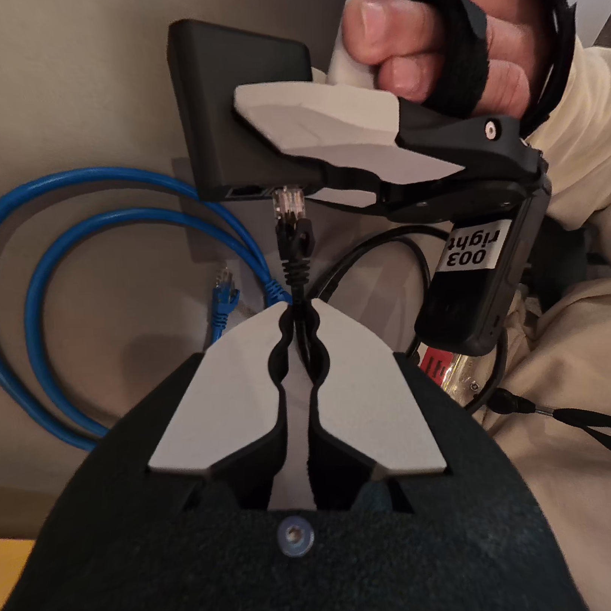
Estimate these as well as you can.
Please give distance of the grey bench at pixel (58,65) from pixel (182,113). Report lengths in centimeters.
8.3 centimeters.
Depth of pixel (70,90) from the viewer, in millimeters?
146 millimeters.
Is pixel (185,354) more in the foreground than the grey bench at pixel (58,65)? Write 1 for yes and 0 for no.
0
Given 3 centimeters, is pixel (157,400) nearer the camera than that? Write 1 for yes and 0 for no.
0
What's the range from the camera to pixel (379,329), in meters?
0.287 meters.
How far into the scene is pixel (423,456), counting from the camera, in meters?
0.063 meters.
